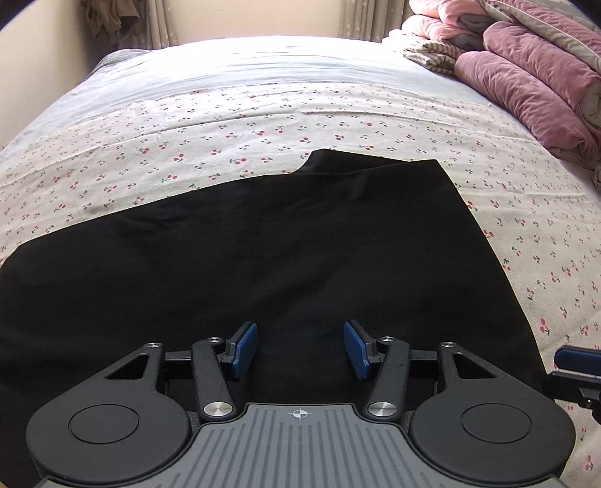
| bed pixel | x=263, y=113 |
| black pants (x, y) | x=263, y=244 |
